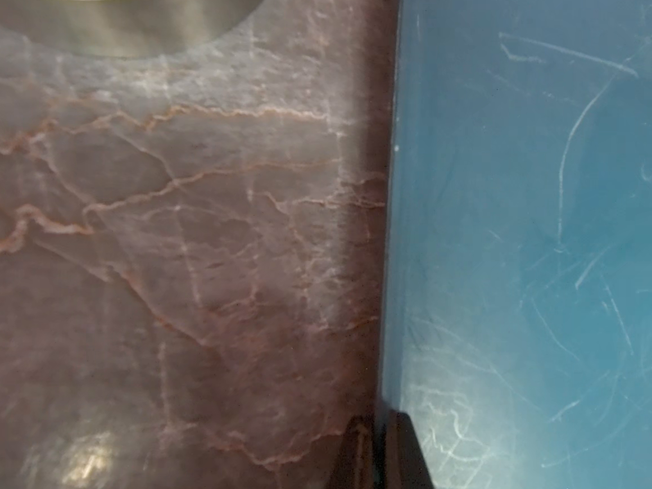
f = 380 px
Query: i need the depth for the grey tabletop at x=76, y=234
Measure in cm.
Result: 9.2
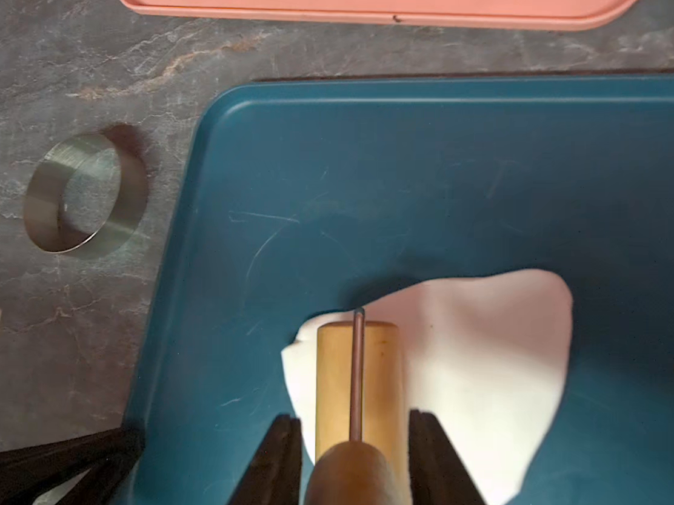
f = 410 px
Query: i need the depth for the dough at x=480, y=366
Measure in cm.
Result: 19.6
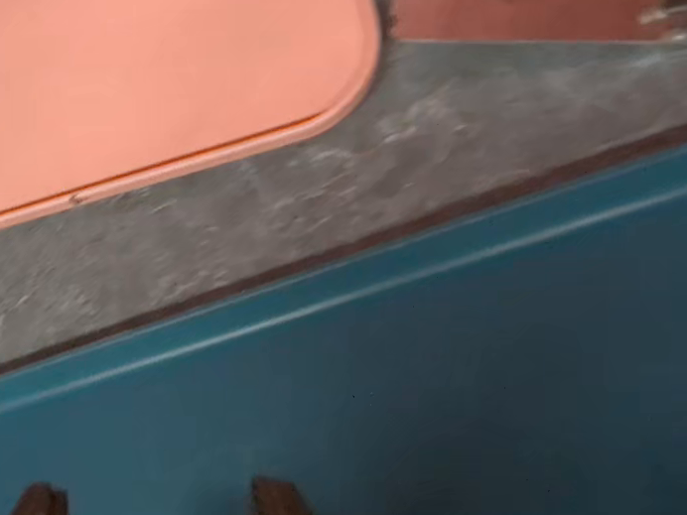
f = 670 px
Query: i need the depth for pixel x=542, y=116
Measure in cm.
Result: 24.0
